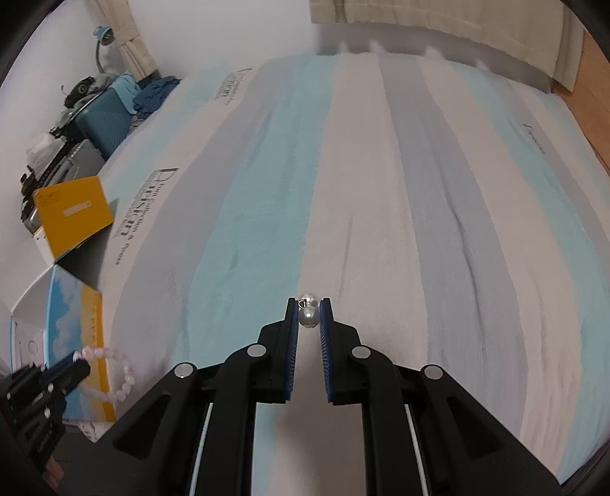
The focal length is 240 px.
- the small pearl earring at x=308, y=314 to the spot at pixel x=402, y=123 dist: 48.4 centimetres.
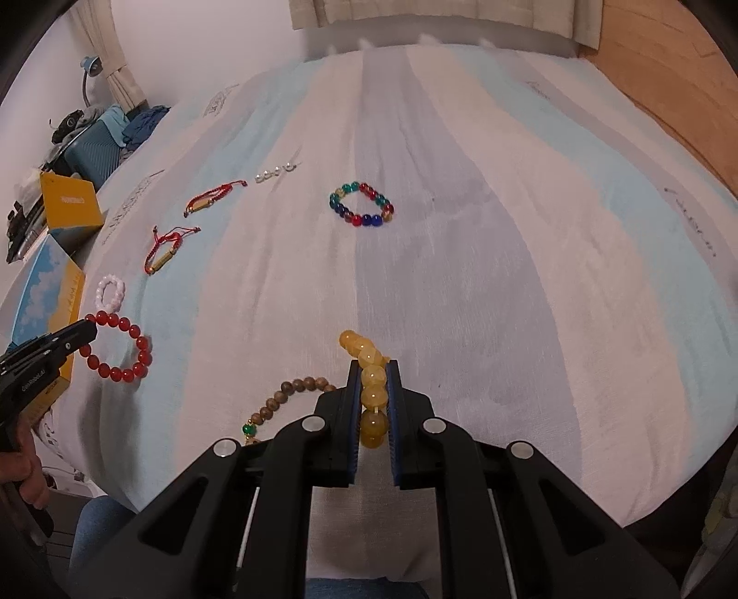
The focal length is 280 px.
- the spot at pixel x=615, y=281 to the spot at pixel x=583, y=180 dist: 16.4 centimetres.
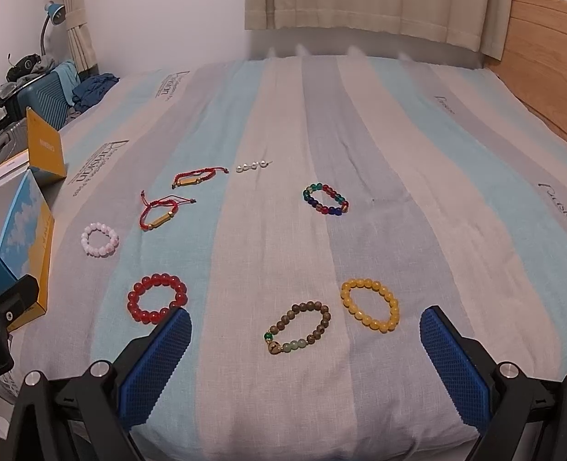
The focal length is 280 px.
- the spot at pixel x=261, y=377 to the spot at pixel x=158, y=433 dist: 12.0 centimetres.
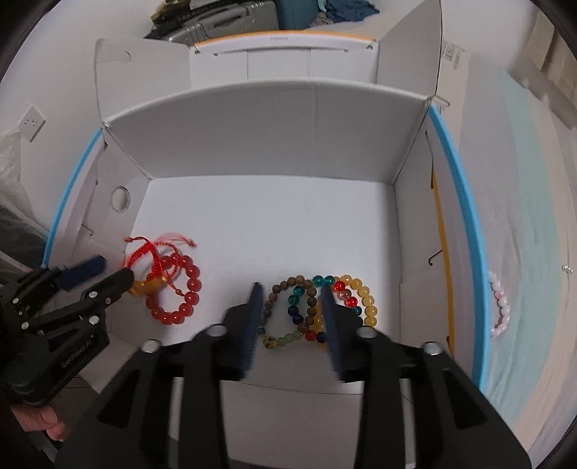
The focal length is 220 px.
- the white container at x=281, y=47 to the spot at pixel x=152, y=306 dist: 42.8 centimetres.
